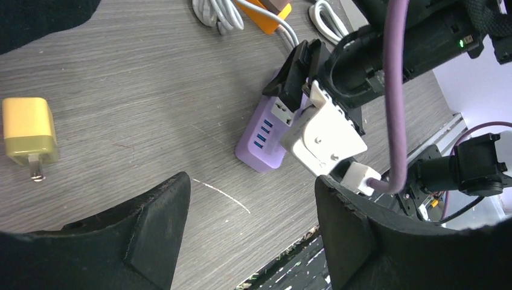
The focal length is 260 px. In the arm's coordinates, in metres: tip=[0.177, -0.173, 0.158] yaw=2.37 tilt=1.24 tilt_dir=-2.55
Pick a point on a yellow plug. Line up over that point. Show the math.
Yellow plug: at (29, 130)
Spot straight below the gripper: (181, 201)
Error right in the image ≈ -0.127 m
Error up in the image ≈ 0.041 m
Image right, in the arm's axes = (cos(yaw), sin(yaw)) = (cos(2.37), sin(2.37)) = (-0.717, 0.697)
Image up, in the arm's axes = (-sin(yaw), cos(yaw)) = (-0.697, -0.717)
Move = error right · image right + error up · image up = -0.127 · (-0.717, 0.697) + 0.041 · (-0.697, -0.717) = (0.062, -0.118) m
Goal = tip + move = (0.177, -0.173) + (0.062, -0.118) = (0.239, -0.291) m
Distance to move = √(0.062² + (-0.118)²) = 0.133 m
Lined up before the move (within 0.02 m)? 0.133 ≥ 0.02, so no
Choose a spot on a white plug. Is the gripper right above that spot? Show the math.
White plug: at (361, 172)
Spot straight below the gripper: (181, 201)
Error right in the image ≈ 0.087 m
Error up in the image ≈ 0.011 m
Image right, in the arm's axes = (cos(yaw), sin(yaw)) = (cos(2.37), sin(2.37)) = (-0.717, 0.697)
Image up, in the arm's axes = (-sin(yaw), cos(yaw)) = (-0.697, -0.717)
Move = error right · image right + error up · image up = 0.087 · (-0.717, 0.697) + 0.011 · (-0.697, -0.717) = (-0.070, 0.053) m
Goal = tip + move = (0.177, -0.173) + (-0.070, 0.053) = (0.107, -0.120) m
Distance to move = √((-0.070)² + 0.053²) = 0.088 m
Lined up (within 0.02 m)? 0.088 ≥ 0.02, so no
